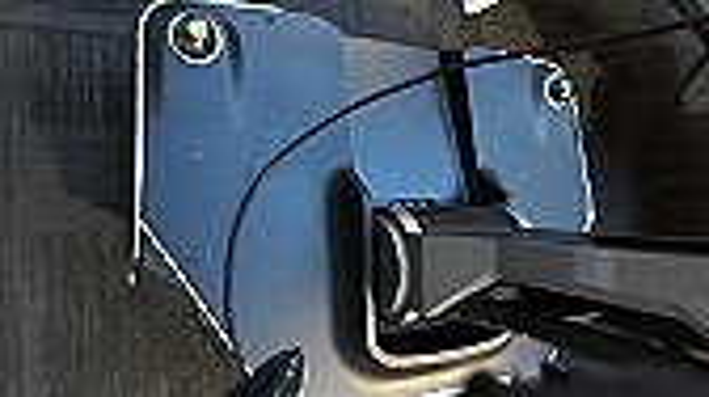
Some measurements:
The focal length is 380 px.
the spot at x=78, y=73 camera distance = 628 millimetres.
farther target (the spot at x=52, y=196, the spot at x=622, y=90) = The spot at x=622, y=90.
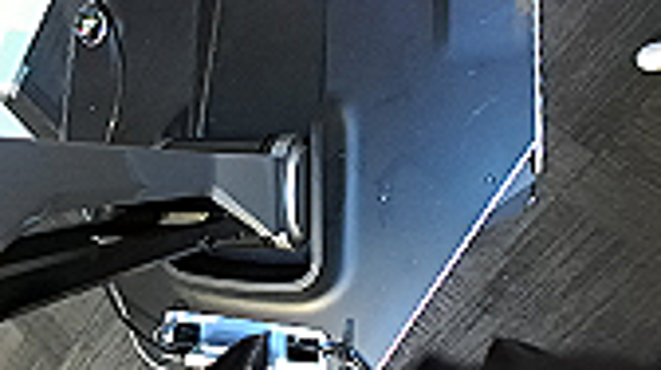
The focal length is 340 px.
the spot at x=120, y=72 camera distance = 526 millimetres.
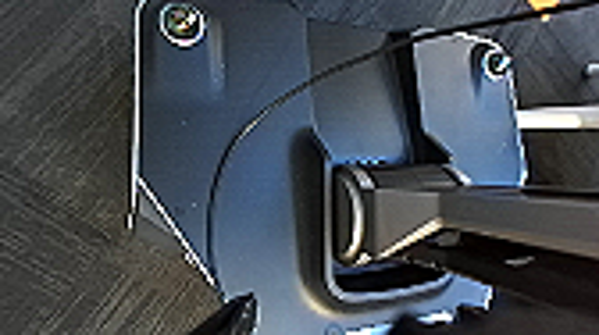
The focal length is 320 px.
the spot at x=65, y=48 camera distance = 647 millimetres.
